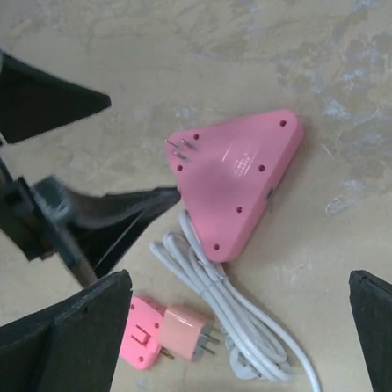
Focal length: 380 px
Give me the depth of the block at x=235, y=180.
35.0 cm

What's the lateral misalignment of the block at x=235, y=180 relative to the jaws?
left 0.7 cm

